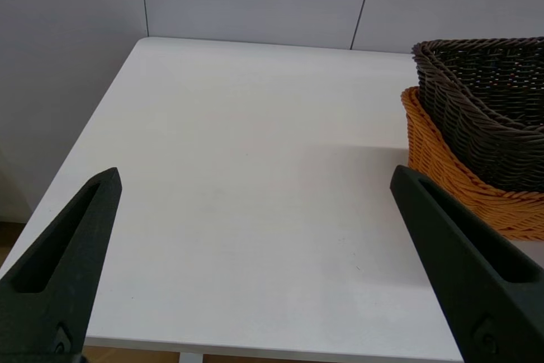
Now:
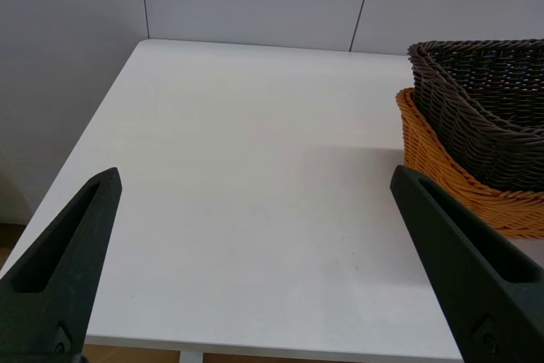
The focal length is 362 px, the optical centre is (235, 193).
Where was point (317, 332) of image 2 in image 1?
[318, 333]
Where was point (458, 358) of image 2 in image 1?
[458, 360]
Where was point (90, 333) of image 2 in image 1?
[89, 333]
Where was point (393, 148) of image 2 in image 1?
[397, 147]
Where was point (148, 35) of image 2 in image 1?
[148, 33]
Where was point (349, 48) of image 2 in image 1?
[350, 47]
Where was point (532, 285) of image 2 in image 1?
on the gripper
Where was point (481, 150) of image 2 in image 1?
[484, 149]
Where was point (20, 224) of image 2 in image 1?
[20, 223]
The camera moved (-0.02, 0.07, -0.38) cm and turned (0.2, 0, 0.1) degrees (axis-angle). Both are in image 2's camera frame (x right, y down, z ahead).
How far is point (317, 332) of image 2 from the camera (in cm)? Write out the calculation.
Match in image 1: (318, 333)
Lens distortion: small
Corrected for the turn = (318, 333) rotated by (-0.2, 0, -0.1) degrees = (318, 334)
Parallax in y = 334 - 332 = 2 px, too small to triangulate
Estimated depth: about 29.4 cm
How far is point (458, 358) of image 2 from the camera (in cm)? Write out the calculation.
Match in image 1: (458, 360)
Lens distortion: small
Corrected for the turn = (458, 360) rotated by (-0.2, 0, -0.1) degrees = (459, 361)
Parallax in y = 361 - 358 = 3 px, too small to triangulate
Estimated depth: about 28.5 cm
